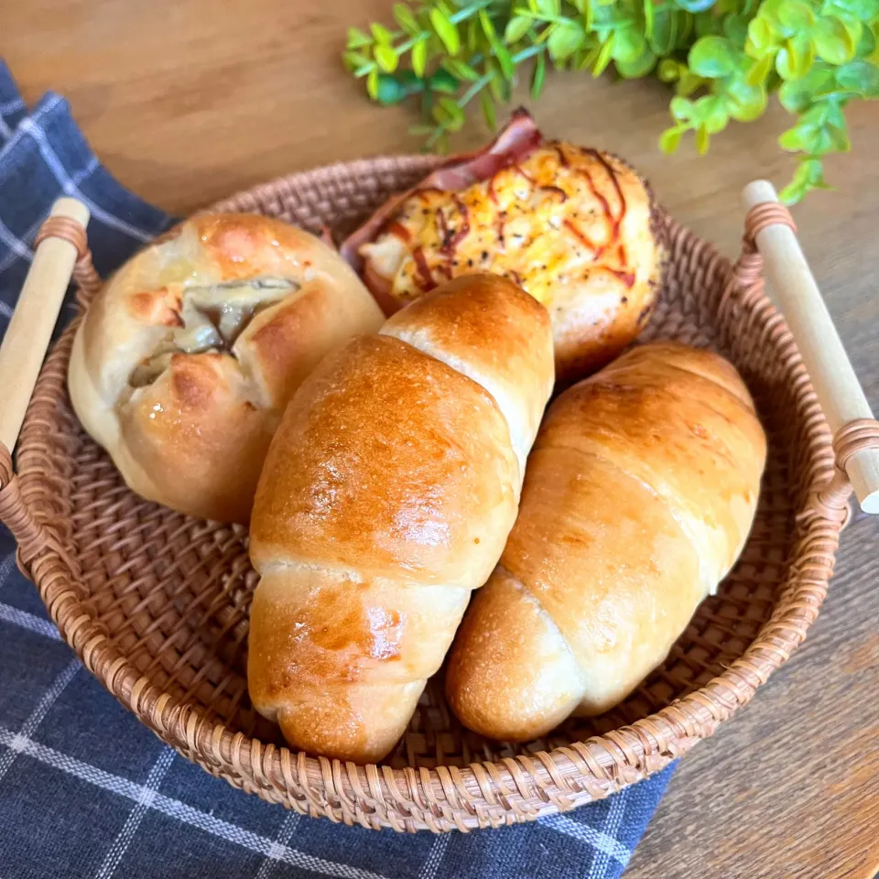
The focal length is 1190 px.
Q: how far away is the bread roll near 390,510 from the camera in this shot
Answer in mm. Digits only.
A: 285
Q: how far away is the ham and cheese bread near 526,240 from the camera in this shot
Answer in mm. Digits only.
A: 358
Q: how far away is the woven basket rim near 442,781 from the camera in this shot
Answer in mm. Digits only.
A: 274
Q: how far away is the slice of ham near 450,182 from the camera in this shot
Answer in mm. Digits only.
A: 382
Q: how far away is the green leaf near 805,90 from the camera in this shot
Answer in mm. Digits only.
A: 368
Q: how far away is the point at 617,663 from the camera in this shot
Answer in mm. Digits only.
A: 296
